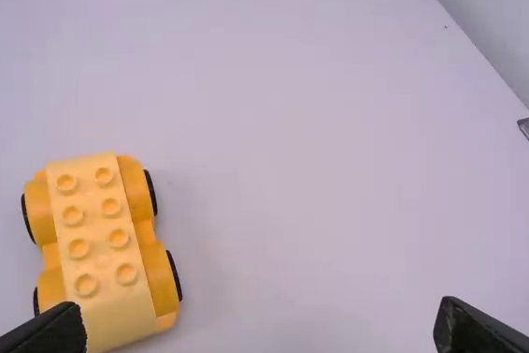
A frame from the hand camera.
What's the distance to the studded yellow block @ (89, 213) from the camera position? (in cm) No need to be exact. Depth: 16 centimetres.
Width across the studded yellow block @ (89, 213), please. (in cm) No need to be exact. Close to 5 centimetres.
How long is the studded yellow block @ (89, 213) please? (in cm) No need to be exact. Around 9 centimetres, longest side.
